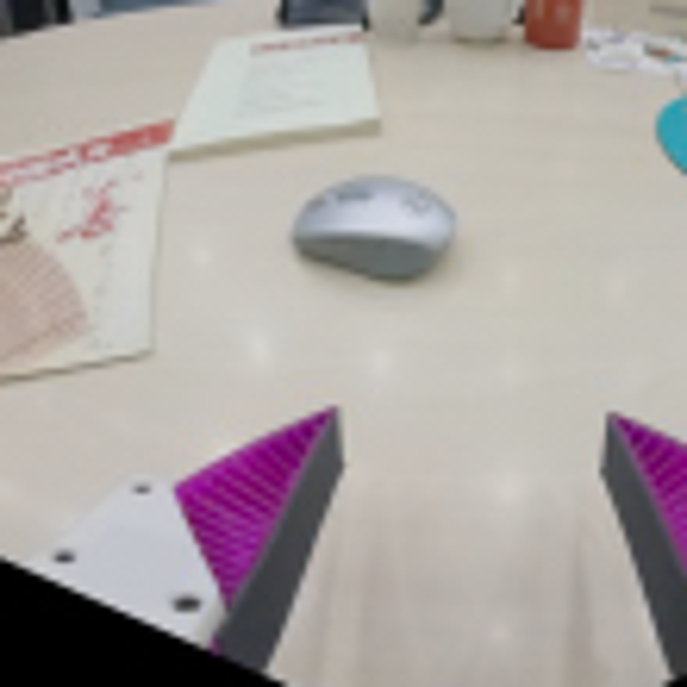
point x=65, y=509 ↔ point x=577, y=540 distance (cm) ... 24.0
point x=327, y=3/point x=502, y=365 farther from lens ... point x=327, y=3
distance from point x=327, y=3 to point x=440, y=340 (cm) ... 53.1
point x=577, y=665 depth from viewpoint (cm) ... 16.9
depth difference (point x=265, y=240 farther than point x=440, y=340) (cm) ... 6.9
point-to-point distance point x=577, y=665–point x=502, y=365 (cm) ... 15.3
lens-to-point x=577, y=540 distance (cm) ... 20.3
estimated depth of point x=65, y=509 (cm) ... 24.1
